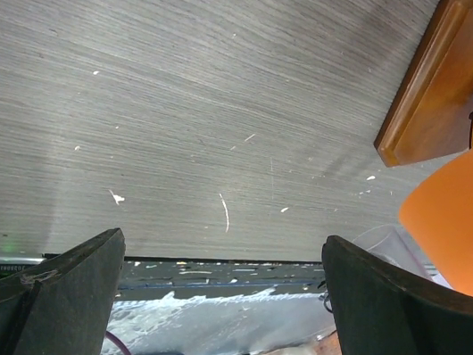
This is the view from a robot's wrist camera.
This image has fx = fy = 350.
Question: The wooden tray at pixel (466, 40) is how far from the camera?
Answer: That's 0.250m.

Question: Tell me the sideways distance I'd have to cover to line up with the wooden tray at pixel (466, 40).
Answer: Close to 0.174m to the right.

